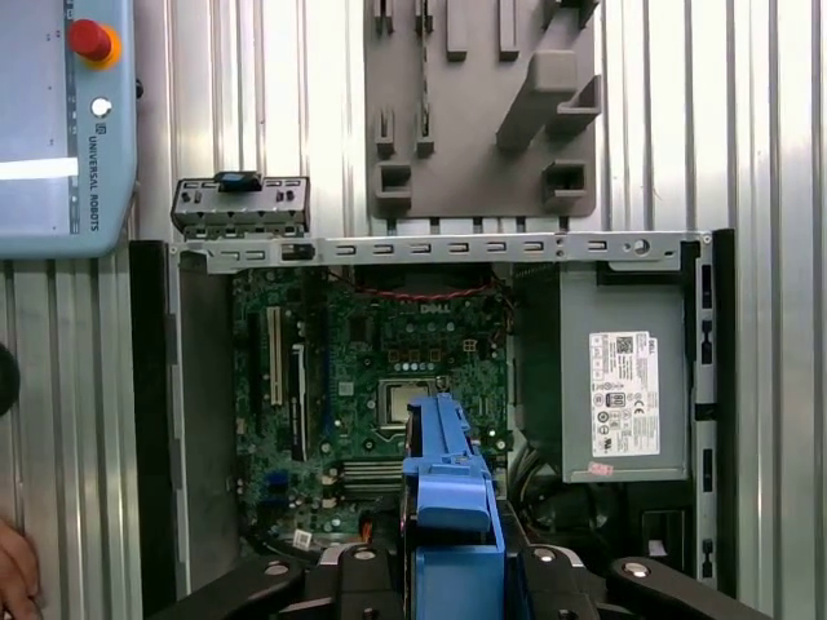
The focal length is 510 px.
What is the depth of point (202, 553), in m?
0.39
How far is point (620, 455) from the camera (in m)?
0.32
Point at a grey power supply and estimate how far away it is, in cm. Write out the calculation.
Location: (620, 375)
Edges: (622, 286), (625, 480)
Size in pixels = √((625 - 622)² + (480 - 286)²) = 194 px
Actual size ≈ 12.1 cm
Distance from the camera = focal length · actual size / size in pixels = 510 · 12.1 / 194 = 31.8 cm
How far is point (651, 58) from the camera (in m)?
0.47
